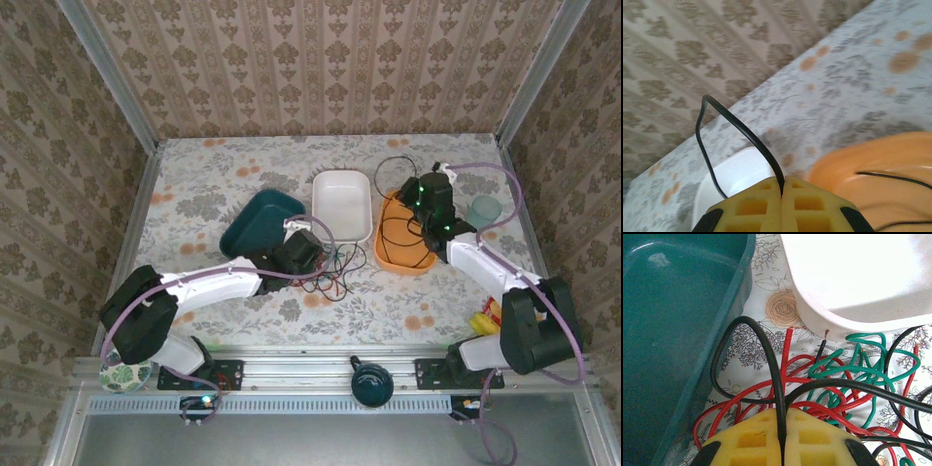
At what distance from the camera does the surface at (631, 123) appear? A rough figure will do.
=> 51 cm.
Compare the surface at (748, 35) with the surface at (708, 139): which one is closer to the camera?
=> The surface at (748, 35).
Estimate how far from the lens the surface at (895, 224) is. A rough figure will do.
=> 20 cm.
Which one's nearer, the surface at (626, 86) or the surface at (631, 35)?
=> The surface at (631, 35).
